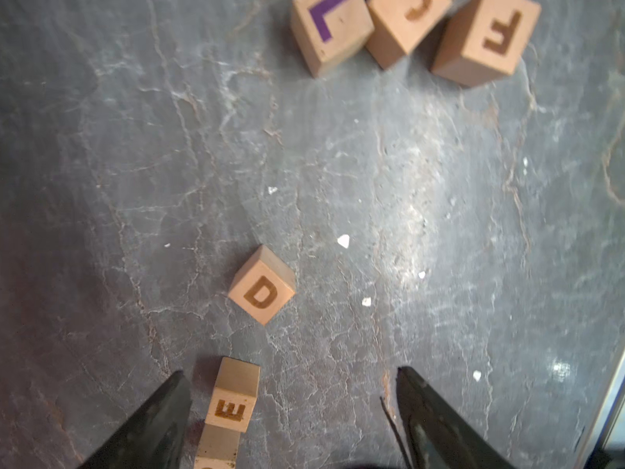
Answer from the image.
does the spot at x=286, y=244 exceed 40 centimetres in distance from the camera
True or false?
False
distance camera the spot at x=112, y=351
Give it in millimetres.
188
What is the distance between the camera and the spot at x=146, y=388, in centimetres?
19.9
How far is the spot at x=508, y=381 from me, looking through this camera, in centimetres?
23.3
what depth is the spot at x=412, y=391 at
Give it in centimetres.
8.6
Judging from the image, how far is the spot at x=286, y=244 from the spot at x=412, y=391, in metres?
0.116
